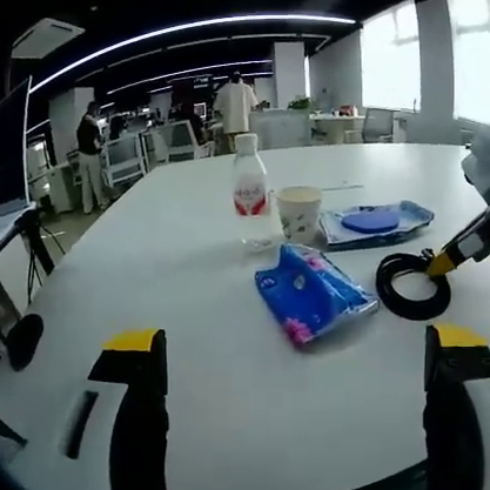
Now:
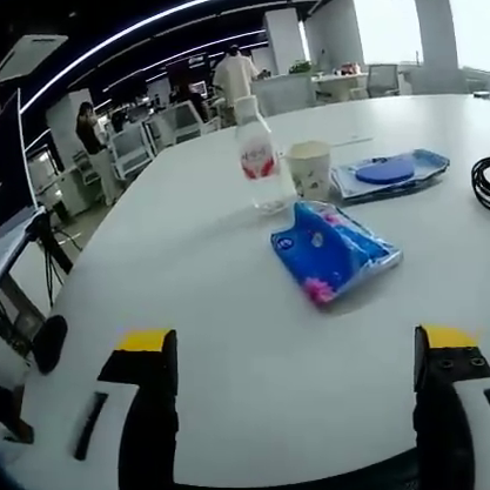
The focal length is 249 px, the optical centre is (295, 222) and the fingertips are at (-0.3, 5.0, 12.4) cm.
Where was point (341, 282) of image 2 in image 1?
[320, 325]
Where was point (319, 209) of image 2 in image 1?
[303, 253]
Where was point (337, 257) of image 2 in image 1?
[318, 301]
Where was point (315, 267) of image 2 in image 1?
[296, 308]
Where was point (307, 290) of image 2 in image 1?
[286, 330]
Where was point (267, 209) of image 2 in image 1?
[254, 246]
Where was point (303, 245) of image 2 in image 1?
[286, 285]
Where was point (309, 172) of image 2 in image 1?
[298, 215]
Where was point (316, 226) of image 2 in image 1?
[300, 269]
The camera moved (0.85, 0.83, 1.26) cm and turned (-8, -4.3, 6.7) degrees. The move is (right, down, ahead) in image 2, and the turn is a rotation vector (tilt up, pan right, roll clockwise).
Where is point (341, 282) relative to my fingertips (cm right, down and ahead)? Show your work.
Same point in image 1: (320, 325)
Lens distortion: small
With the camera's turn undone = (320, 325) rotated by (8, 4.3, -6.7) degrees = (347, 283)
Parallax in x = 347 - 341 = 6 px, too small to triangulate
Estimated depth ≈ 23.0 cm
Right of the camera ≈ 4.4 cm
Down from the camera ≈ 5.8 cm
Offset = (right, down, depth) - fingertips = (4.4, 5.8, 23.0) - (-0.3, 5.0, 12.4) = (4.7, 0.8, 10.6) cm
Would closing now pinch that exact spot? no
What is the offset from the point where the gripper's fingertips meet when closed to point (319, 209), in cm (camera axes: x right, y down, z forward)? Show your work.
Same point in image 1: (303, 253)
Lens distortion: small
With the camera's turn undone = (303, 253) rotated by (8, 4.3, -6.7) degrees = (323, 216)
Parallax in y = 216 - 209 = 7 px, too small to triangulate
Estimated depth ≈ 34.2 cm
Right of the camera = (x - centre x) · depth / focal length = (319 - 295) · 34.2 / 249 = 3.3 cm
Down from the camera = (y - centre y) · depth / focal length = (209 - 222) · 34.2 / 249 = -1.8 cm
Offset = (right, down, depth) - fingertips = (3.3, -1.8, 34.2) - (-0.3, 5.0, 12.4) = (3.6, -6.8, 21.8) cm
Would closing now pinch that exact spot? no
